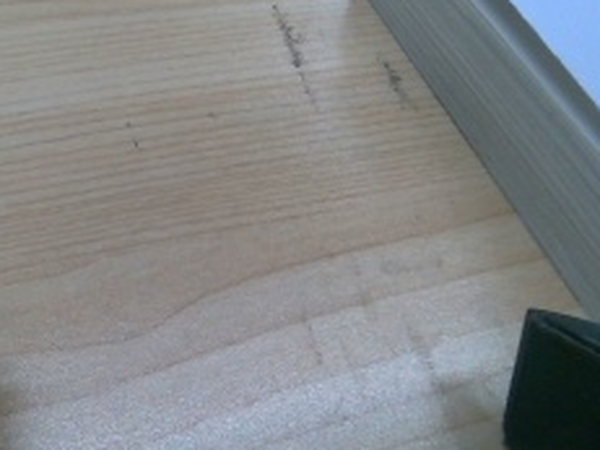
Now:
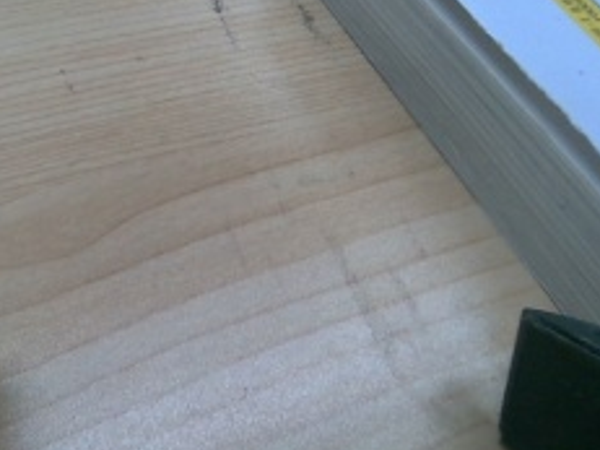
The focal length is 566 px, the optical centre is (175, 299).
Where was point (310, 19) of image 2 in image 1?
[396, 80]
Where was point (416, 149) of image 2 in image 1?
[512, 238]
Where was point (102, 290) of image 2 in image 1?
[164, 381]
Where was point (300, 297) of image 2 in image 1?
[380, 406]
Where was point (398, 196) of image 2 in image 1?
[492, 292]
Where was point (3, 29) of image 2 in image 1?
[68, 74]
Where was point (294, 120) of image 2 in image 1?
[378, 197]
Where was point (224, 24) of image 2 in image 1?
[304, 81]
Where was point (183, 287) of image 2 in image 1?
[252, 384]
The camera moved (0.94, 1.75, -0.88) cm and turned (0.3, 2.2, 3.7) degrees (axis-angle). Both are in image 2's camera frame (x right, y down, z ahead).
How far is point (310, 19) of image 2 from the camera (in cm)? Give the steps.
Same point in image 1: (396, 80)
Lens distortion: small
Without the rotation = (396, 80) rotated by (-0.3, -2.2, -3.7) degrees = (357, 73)
Disparity in y = 73 - 19 = 54 px
Pixels from centre = 73 - 299 = -226 px
Depth = (focal length * move down - pixels from centre * move ahead) / disparity = (566 * 1.75 - (-226) * (-0.88)) / 54 = (990.5 - 198.88) / 54 = 791.62 / 54 = 14.7 cm
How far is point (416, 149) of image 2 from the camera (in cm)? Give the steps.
Same point in image 1: (512, 238)
Lens distortion: small
Without the rotation = (512, 238) rotated by (-0.3, -2.2, -3.7) degrees = (479, 222)
Disparity in y = 222 - 149 = 73 px
Pixels from centre = 222 - 299 = -77 px
Depth = (focal length * move down - pixels from centre * move ahead) / disparity = (566 * 1.75 - (-77) * (-0.88)) / 73 = (990.5 - 67.76) / 73 = 922.74 / 73 = 12.6 cm
